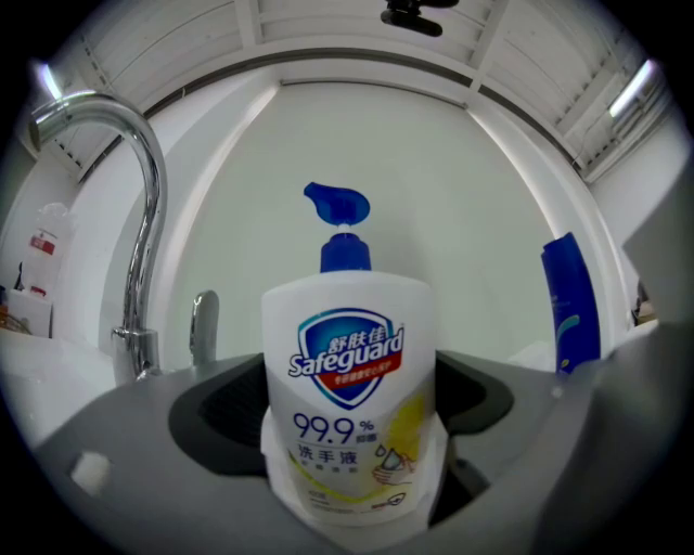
Operator: Is there a bottle in view? Answer yes or no.
Robot: Yes.
Operator: Tell me how far into the scene the point at (426,142) sits, measured from the camera. In m, please. Number only.
Robot: 0.53
Operator: Where along the depth axis is the point at (260,237), counting from the camera, in m? Number only.
Robot: 0.33
